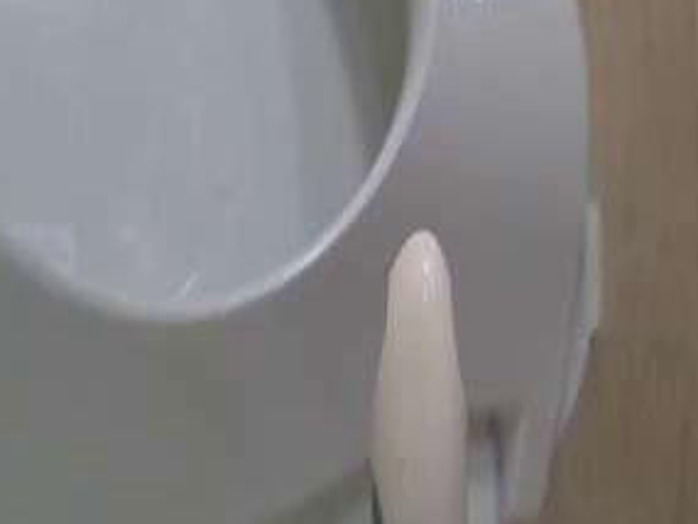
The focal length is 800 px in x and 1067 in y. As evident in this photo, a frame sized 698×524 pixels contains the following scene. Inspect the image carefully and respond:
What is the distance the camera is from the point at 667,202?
0.66 metres

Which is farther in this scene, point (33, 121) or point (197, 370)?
point (33, 121)

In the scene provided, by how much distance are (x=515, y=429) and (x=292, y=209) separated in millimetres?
124

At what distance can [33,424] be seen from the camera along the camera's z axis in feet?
0.81

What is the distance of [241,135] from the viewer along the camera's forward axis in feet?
1.17

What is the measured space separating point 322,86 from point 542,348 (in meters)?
0.14

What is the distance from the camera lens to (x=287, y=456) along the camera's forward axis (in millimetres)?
295

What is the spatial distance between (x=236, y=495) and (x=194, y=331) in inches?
2.26

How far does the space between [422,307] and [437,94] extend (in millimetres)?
132

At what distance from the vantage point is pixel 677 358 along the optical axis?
63.9 centimetres

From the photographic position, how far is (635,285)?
0.68 metres

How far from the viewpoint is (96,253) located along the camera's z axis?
12.41 inches

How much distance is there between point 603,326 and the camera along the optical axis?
27.77 inches

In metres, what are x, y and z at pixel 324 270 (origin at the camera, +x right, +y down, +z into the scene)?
(-0.009, 0.003, 0.281)

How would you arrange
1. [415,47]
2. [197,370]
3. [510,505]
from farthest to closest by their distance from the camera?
[510,505], [415,47], [197,370]

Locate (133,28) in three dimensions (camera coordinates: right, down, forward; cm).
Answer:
(-9.0, -7.3, 34.5)

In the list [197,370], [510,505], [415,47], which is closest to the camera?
[197,370]

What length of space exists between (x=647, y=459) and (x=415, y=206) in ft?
1.46

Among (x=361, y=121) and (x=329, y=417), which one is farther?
(x=361, y=121)

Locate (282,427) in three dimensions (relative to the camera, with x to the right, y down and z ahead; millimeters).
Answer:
(-24, 45, 289)

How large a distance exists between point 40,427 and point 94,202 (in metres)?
0.09

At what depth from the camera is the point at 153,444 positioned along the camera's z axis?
0.27 m
